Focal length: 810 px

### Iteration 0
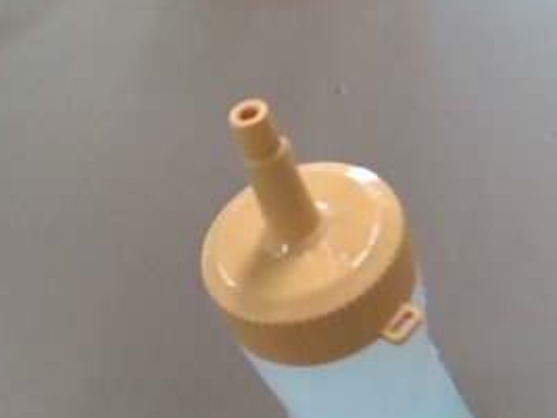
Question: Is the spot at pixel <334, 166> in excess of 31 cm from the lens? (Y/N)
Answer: N


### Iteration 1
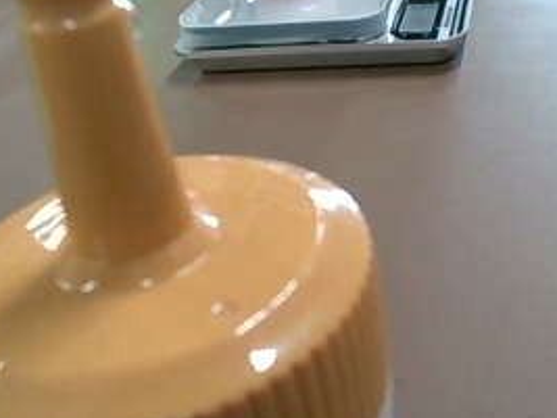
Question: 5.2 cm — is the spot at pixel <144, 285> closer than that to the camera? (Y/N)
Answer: N

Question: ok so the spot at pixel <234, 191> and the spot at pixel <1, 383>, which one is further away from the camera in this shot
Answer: spot at pixel <234, 191>


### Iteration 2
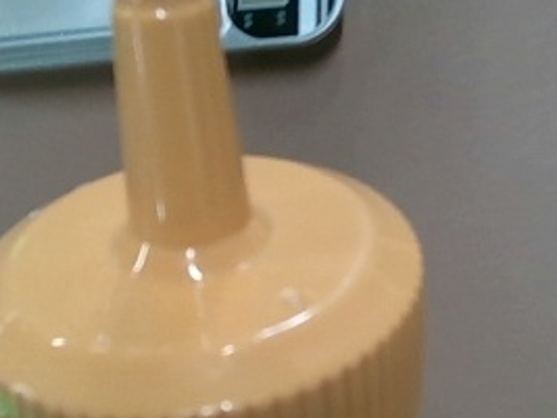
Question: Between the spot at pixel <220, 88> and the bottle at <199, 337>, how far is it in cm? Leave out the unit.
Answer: 2.6

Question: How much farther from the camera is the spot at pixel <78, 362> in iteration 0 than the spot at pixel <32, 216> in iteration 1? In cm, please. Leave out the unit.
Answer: 30.8

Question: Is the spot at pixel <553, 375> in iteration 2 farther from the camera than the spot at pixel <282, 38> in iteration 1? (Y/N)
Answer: N

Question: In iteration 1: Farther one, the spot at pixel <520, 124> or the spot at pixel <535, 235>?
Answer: spot at pixel <520, 124>

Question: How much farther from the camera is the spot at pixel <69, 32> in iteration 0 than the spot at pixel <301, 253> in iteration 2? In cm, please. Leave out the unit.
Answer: 55.5

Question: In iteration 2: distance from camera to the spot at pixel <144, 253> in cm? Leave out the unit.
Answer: 8.9

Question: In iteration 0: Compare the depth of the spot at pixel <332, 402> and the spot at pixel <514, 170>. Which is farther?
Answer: spot at pixel <514, 170>

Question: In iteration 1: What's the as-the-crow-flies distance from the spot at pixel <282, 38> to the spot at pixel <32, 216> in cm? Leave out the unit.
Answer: 45.2

